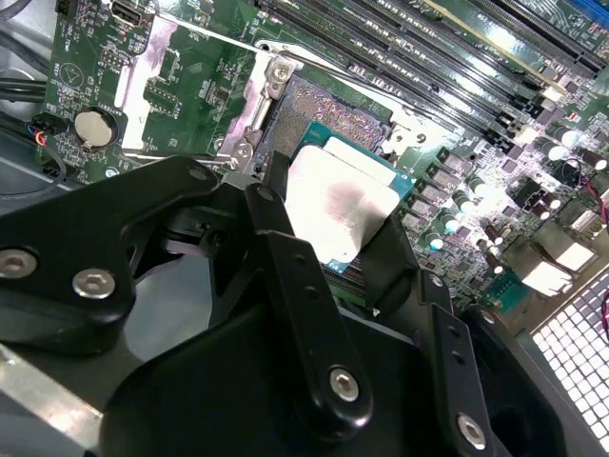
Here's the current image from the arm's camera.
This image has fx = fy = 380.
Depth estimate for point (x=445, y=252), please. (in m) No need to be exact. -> 0.24 meters
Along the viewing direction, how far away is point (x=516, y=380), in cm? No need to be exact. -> 9 centimeters
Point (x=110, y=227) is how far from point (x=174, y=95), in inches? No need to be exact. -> 6 inches
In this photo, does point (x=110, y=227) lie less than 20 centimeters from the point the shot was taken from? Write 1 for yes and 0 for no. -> 1
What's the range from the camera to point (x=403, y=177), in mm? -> 142 millimeters
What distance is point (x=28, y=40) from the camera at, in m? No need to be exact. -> 0.20 meters
